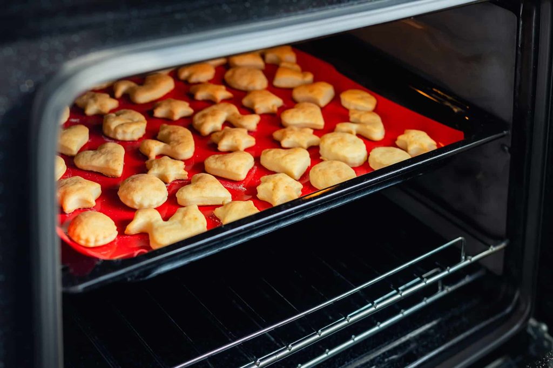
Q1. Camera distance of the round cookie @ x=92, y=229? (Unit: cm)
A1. Approximately 81.7cm.

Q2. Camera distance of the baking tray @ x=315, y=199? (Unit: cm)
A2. Approximately 82.6cm.

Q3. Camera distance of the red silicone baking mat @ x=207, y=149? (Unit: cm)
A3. Approximately 98.2cm.

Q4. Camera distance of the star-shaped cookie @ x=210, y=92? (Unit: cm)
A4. Approximately 105.4cm.

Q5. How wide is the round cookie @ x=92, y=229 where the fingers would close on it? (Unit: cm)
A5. I'd estimate 4.0cm.

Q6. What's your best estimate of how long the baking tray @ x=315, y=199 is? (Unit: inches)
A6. About 14.5in.

